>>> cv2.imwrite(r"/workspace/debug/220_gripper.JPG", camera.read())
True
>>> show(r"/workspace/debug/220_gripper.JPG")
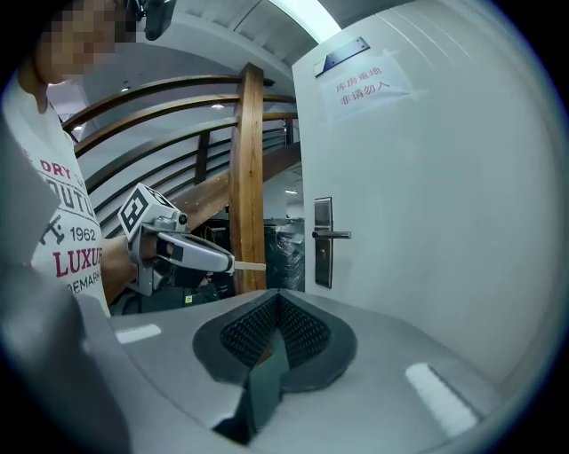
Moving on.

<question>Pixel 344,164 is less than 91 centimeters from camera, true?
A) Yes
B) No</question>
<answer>A)</answer>
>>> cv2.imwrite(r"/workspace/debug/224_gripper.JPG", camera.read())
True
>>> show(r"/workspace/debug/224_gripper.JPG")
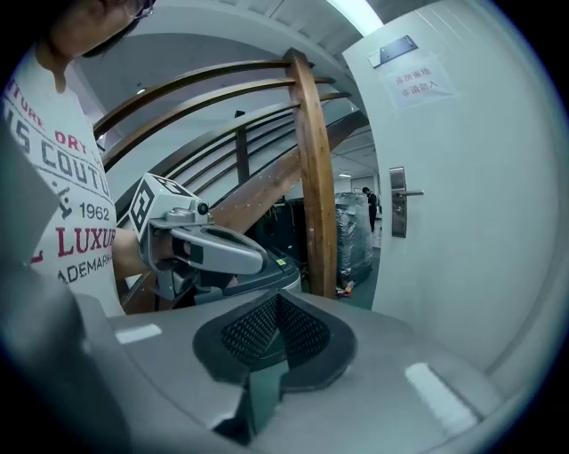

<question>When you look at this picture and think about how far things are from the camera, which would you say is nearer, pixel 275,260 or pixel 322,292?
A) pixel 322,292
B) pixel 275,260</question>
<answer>B)</answer>
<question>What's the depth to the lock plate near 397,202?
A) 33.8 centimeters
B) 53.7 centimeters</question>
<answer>B)</answer>
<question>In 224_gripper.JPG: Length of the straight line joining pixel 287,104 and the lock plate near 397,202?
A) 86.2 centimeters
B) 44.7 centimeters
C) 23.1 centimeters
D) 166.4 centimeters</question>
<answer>A)</answer>
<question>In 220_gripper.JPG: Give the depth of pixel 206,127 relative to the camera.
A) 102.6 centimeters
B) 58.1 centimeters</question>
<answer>B)</answer>
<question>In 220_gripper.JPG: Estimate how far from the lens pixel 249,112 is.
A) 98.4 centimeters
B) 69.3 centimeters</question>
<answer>B)</answer>
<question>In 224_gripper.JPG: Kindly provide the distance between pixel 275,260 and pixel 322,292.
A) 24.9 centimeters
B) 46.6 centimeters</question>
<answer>B)</answer>
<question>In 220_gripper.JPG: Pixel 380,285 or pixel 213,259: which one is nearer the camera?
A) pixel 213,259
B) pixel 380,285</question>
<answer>A)</answer>
